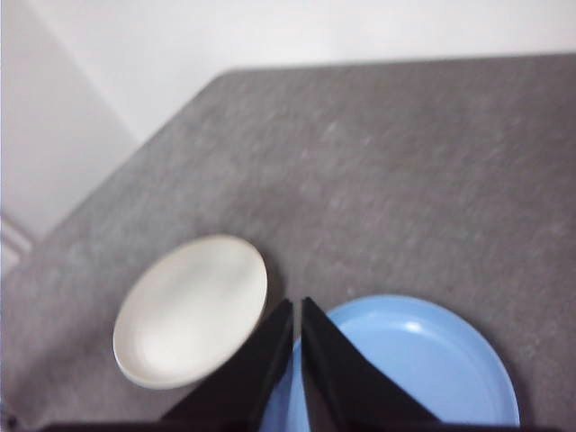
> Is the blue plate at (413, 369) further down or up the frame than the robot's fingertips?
Down
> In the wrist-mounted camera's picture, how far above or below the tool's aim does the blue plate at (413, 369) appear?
Down 7.5 inches
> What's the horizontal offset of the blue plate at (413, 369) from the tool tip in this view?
Right 4.2 inches
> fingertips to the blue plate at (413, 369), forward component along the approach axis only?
7.4 inches
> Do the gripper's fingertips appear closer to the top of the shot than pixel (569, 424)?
Yes
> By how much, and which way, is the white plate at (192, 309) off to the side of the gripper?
Left 5.1 inches
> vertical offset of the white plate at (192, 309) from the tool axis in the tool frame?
Down 8.8 inches
